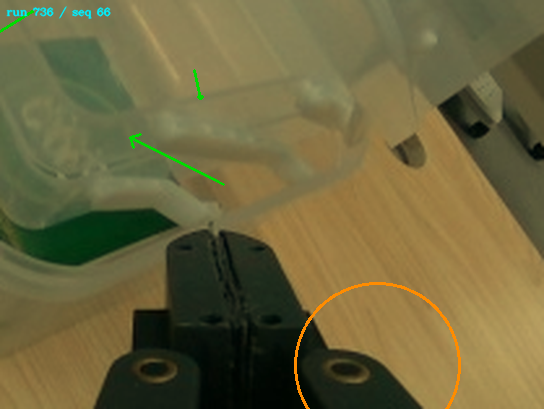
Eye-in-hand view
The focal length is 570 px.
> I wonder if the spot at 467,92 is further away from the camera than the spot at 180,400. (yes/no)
Yes.
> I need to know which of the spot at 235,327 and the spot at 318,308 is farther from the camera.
The spot at 318,308.
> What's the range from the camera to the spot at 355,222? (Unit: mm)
403 mm.
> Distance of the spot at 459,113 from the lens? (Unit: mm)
1963 mm.
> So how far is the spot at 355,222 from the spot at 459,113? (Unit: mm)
1673 mm.
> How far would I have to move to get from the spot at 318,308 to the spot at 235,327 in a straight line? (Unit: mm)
267 mm.
